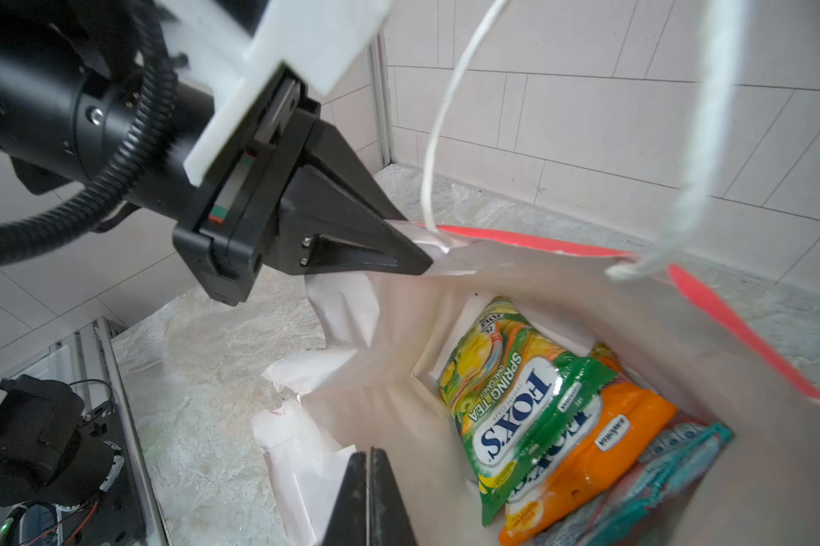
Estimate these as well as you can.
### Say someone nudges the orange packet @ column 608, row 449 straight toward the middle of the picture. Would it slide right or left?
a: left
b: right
a

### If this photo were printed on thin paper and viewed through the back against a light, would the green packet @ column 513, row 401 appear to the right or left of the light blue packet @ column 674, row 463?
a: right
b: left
a

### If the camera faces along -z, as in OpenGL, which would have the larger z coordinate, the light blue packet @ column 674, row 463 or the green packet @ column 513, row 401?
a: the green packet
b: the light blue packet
b

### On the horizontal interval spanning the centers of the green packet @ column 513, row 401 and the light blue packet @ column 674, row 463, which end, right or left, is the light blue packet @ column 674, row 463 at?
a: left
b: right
b

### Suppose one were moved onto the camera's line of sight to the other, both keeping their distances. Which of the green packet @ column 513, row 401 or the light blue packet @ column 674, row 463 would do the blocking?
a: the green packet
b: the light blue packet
b

